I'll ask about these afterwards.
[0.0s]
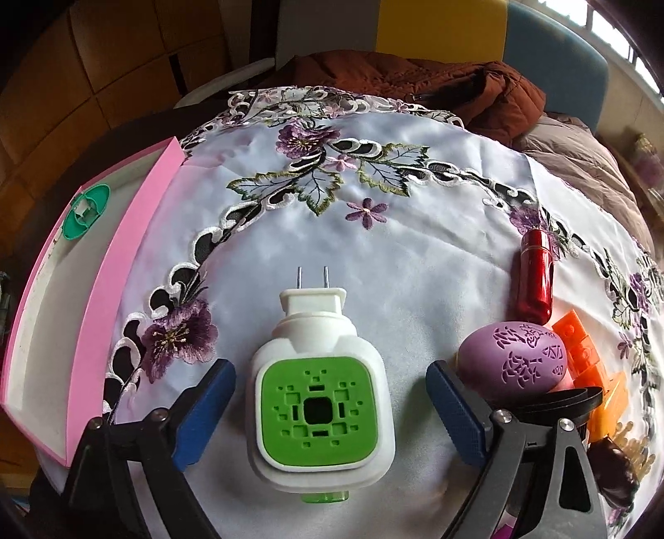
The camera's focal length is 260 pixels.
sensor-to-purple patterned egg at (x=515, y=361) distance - 91 mm
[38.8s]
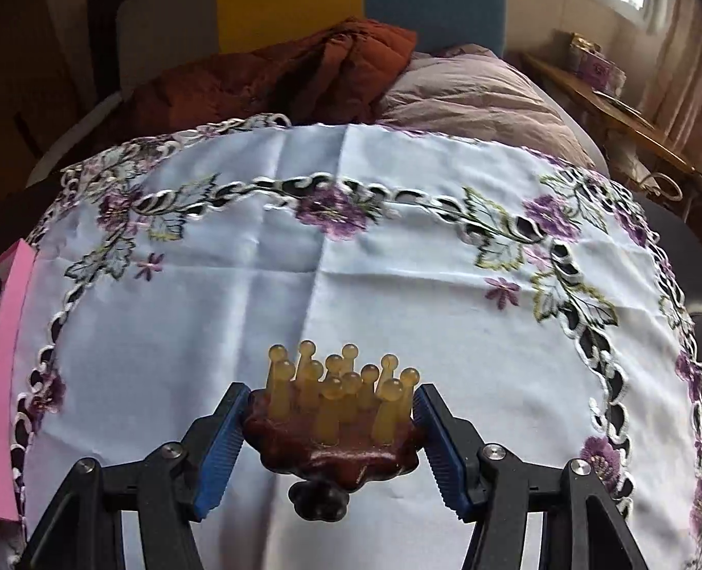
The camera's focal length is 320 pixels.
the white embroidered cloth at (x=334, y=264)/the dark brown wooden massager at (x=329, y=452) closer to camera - the dark brown wooden massager
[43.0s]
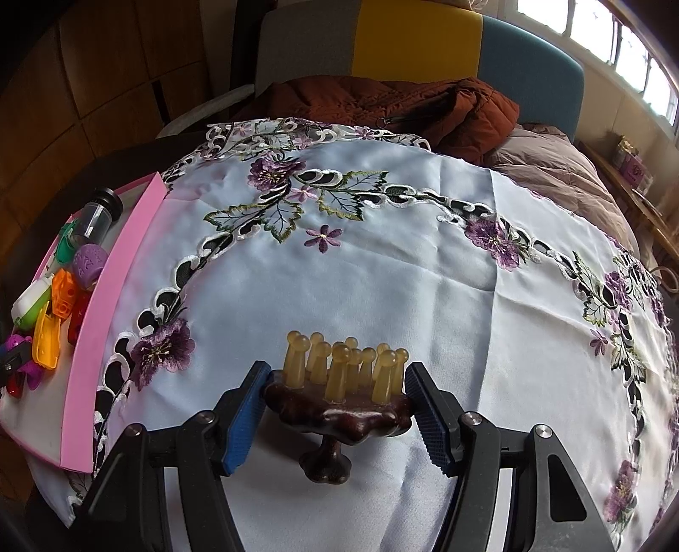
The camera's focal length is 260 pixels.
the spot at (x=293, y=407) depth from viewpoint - 88 mm
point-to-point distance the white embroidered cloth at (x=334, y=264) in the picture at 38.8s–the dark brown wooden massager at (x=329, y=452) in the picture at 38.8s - 152 mm
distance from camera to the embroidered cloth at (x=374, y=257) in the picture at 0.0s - 146 mm
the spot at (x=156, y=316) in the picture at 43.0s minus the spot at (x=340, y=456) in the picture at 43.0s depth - 60 mm
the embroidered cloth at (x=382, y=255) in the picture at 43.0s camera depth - 186 mm
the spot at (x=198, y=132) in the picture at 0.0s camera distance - 256 mm
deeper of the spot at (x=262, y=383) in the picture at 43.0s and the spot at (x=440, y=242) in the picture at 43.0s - the spot at (x=440, y=242) in the picture at 43.0s
